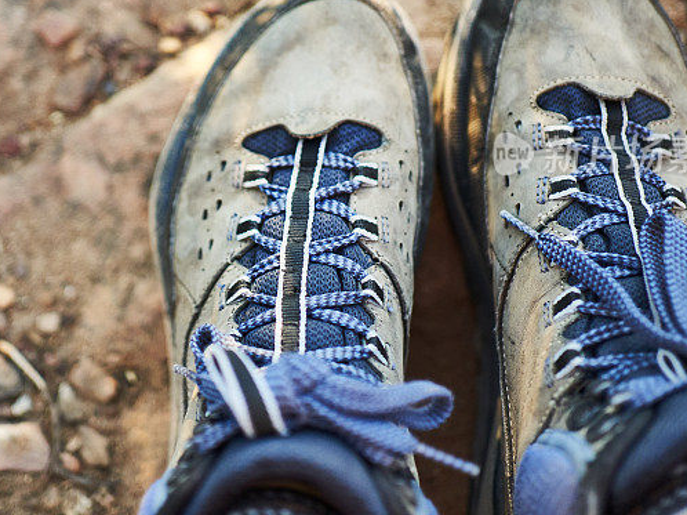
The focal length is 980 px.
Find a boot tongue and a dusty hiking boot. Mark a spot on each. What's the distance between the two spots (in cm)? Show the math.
Boot tongue: at (607, 189), depth ≈ 36.3 cm
Dusty hiking boot: at (297, 267), depth ≈ 35.6 cm
Difference across the image ≈ 11.8 cm
Depth difference = 36.3 − 35.6 = 0.7 cm
Distance = √(difference across the image² + depth difference²) = √(11.8² + 0.7²) = 11.8 cm
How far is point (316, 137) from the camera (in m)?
0.40
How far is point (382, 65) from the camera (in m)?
0.41
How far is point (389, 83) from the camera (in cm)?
40.7
